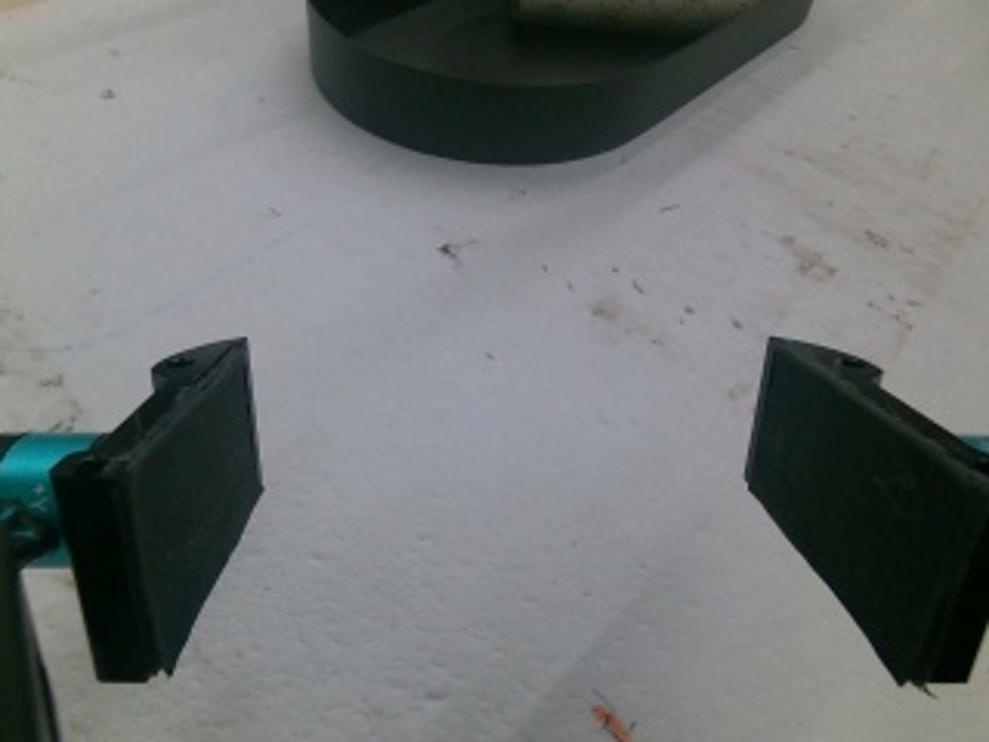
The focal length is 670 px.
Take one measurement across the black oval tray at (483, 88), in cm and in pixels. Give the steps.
Real span: about 16.4 cm
Opposite edges: (316, 81), (715, 81)
Span in the image = 715 - 316 = 399 px
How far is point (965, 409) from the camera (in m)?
0.18
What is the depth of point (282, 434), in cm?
16.4
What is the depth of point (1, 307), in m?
0.18
